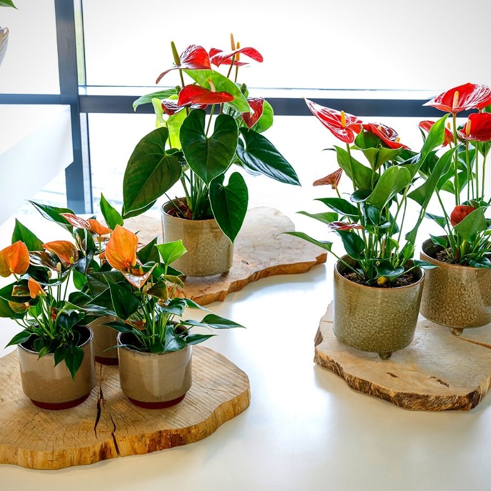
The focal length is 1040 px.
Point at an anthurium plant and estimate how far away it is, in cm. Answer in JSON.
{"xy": [205, 141], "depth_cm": 159.5}
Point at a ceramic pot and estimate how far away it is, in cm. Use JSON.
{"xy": [375, 313], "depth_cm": 154.5}
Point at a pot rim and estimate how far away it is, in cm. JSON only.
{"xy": [377, 288], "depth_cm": 152.8}
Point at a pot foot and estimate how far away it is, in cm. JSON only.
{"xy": [61, 405], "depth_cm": 144.5}
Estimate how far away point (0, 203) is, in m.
1.85
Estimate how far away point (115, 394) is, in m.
1.49
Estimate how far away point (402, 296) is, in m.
1.53
